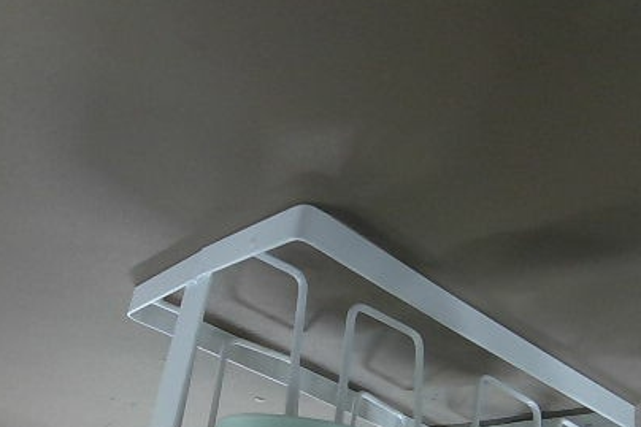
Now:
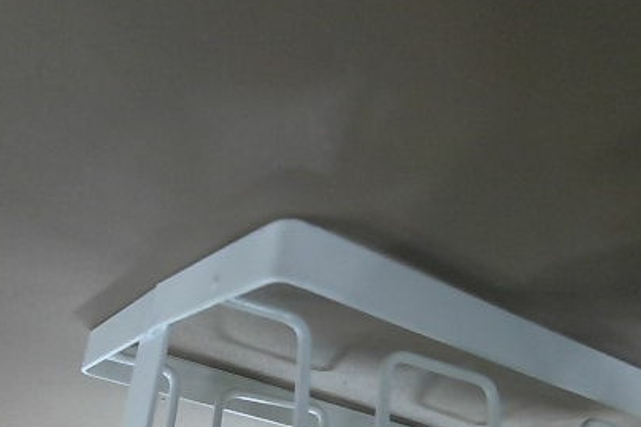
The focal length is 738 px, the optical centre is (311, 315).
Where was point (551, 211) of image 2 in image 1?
[458, 211]
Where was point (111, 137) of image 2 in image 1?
[214, 144]
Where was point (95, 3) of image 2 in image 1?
[236, 75]
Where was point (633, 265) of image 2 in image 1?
[505, 251]
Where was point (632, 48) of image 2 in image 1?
[494, 124]
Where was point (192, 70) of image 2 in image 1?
[275, 112]
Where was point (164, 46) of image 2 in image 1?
[264, 99]
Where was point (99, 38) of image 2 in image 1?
[231, 91]
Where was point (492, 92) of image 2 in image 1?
[429, 139]
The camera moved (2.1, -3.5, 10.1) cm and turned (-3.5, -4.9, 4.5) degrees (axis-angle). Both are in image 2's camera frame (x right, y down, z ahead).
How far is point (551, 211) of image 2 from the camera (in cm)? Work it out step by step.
In image 1: (458, 211)
Lens distortion: small
Corrected for the turn = (458, 211) rotated by (3.5, 4.9, -4.5) degrees = (516, 148)
Parallax in y = 148 - 211 = -63 px
Pixels from centre = 148 - 315 = -167 px
Depth = (focal length * move down - pixels from centre * move ahead) / parallax = (738 * (-3.5) - (-167) * 10.1) / (-63) = (-2583 - (-1686.7)) / (-63) = -896.3 / (-63) = 14.2 cm
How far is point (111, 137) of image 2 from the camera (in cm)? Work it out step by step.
In image 1: (214, 144)
Lens distortion: small
Corrected for the turn = (214, 144) rotated by (3.5, 4.9, -4.5) degrees = (262, 103)
Parallax in x = 262 - 111 = 151 px
Pixels from centre = 262 - 311 = -49 px
Depth = (focal length * move right - pixels from centre * move ahead) / parallax = (738 * 2.1 - (-49) * 10.1) / 151 = (1549.8 - (-494.9)) / 151 = 2044.7 / 151 = 13.5 cm
